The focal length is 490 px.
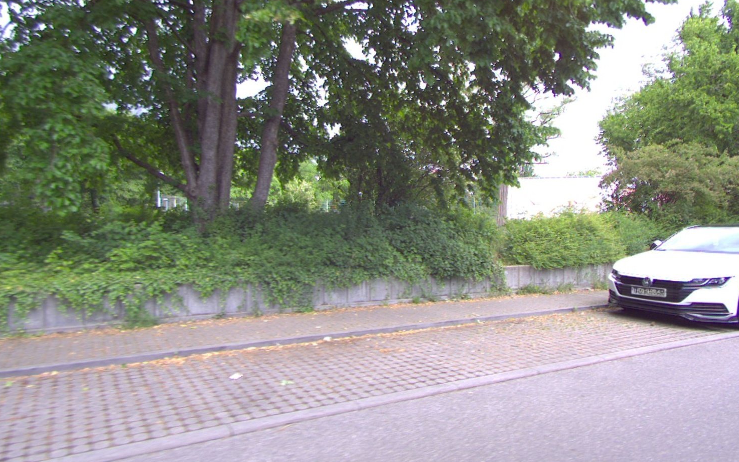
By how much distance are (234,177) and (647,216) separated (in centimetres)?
1110

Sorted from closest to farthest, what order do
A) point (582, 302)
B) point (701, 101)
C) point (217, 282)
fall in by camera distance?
point (217, 282) < point (582, 302) < point (701, 101)

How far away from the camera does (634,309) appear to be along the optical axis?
7971mm

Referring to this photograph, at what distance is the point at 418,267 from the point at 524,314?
6.16 feet

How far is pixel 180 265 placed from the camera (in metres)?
6.73

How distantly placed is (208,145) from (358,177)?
4965 millimetres

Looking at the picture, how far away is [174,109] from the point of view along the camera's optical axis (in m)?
9.30

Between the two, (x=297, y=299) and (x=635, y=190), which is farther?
(x=635, y=190)

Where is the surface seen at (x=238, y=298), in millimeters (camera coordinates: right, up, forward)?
(-1858, -920, 6959)

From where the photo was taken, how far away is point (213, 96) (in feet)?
28.2

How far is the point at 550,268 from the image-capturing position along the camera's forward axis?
9986 mm

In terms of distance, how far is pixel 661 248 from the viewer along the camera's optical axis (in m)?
8.01

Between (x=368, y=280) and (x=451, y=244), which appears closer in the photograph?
(x=368, y=280)

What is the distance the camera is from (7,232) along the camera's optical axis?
7.17 meters

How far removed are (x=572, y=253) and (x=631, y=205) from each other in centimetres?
545

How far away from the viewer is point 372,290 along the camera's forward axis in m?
8.10

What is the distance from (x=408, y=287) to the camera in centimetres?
839

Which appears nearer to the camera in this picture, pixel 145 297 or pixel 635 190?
pixel 145 297

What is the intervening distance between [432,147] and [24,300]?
29.2ft

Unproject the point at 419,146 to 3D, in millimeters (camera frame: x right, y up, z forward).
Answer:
(1316, 2143, 13039)

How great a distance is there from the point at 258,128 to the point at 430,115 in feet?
12.9

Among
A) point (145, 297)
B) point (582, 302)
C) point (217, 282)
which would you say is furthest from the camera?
point (582, 302)

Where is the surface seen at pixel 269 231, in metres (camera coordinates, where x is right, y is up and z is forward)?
(-1.71, 0.00, 8.38)
